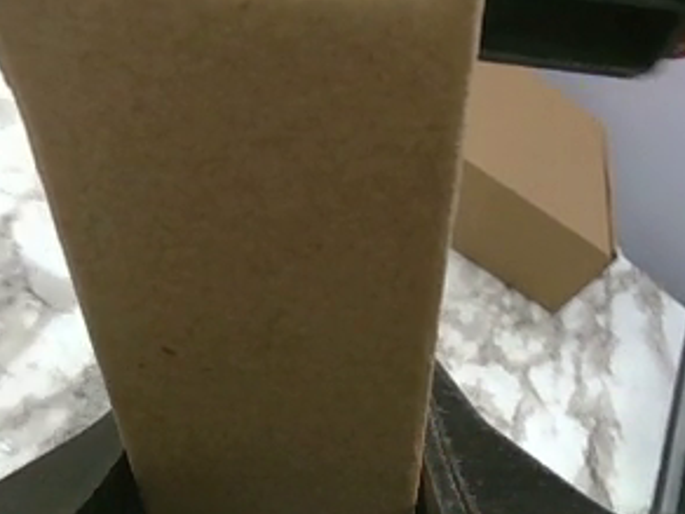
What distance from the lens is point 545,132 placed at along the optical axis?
2.125 feet

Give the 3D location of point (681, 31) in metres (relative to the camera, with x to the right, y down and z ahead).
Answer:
(0.083, -0.055, 0.224)

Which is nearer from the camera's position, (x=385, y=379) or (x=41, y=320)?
(x=385, y=379)

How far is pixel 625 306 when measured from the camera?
683 mm

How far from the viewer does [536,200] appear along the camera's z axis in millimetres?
570

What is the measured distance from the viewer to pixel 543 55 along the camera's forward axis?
229 mm

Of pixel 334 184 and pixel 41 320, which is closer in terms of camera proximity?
pixel 334 184

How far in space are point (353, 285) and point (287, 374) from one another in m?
0.012

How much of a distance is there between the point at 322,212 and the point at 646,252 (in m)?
0.763

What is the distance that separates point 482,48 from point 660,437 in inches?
17.22

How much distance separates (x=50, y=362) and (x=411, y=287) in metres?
0.338

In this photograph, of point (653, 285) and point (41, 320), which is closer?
point (41, 320)

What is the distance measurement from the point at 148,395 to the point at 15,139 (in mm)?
405

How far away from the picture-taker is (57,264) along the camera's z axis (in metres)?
0.415

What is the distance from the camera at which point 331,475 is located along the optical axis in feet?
0.287

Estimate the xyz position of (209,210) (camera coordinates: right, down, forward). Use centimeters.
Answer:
(-0.9, -0.3, 6.2)

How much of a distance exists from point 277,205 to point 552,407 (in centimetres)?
51.3

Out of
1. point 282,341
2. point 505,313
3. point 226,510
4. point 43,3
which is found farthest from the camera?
point 505,313

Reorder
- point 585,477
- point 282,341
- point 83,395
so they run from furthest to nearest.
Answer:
point 585,477
point 83,395
point 282,341

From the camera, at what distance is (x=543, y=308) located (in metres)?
0.616

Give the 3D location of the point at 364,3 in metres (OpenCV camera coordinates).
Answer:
(0.001, -0.014, 0.050)

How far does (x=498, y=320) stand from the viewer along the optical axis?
58.0cm

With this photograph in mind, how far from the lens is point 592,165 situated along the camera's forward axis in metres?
0.654
